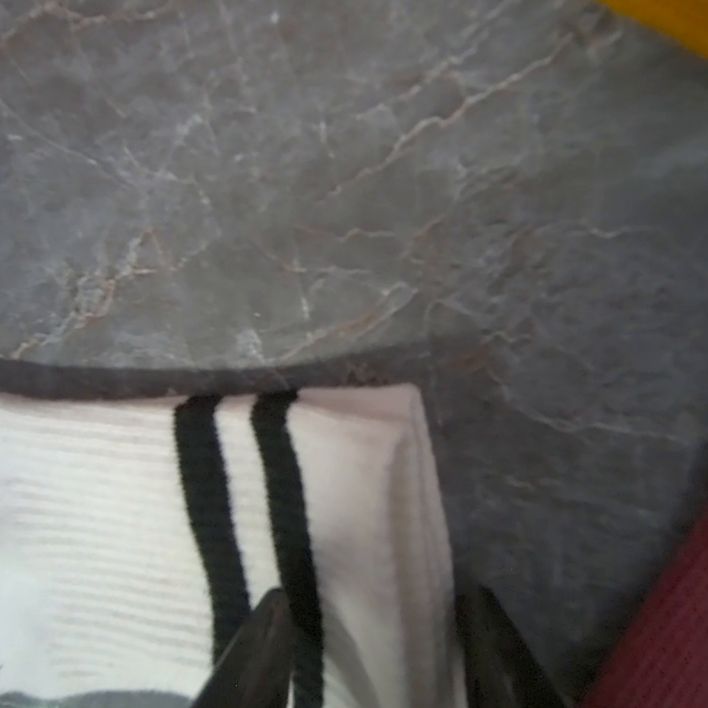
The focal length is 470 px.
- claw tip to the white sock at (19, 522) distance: 0.093 m.
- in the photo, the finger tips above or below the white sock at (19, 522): Below.
